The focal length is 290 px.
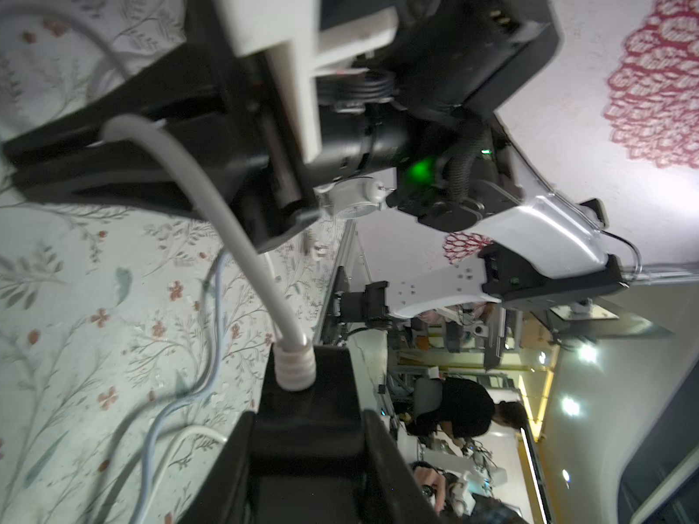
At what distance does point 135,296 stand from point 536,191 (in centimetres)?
32.3

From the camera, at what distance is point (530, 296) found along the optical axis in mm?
390

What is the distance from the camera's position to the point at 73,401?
16.3 cm

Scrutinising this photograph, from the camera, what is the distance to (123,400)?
0.630 ft

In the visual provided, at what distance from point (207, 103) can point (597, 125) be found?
0.807 metres

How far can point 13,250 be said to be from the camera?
14.1cm

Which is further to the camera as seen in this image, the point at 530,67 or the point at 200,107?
the point at 530,67

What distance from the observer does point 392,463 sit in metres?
0.071

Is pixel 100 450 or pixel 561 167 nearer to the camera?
pixel 100 450

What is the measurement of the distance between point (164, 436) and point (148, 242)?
148 millimetres

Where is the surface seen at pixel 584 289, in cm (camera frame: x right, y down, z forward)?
(25.2, 2.8, 35.0)

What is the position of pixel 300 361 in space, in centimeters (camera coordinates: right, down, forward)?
(-1.5, 2.8, 8.7)

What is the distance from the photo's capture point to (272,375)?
0.296ft

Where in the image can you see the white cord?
[235, 226]

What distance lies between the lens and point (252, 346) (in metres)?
0.332

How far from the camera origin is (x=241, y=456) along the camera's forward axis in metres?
0.069

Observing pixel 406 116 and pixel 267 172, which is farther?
pixel 406 116

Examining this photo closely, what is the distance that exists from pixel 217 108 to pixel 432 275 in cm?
47.2
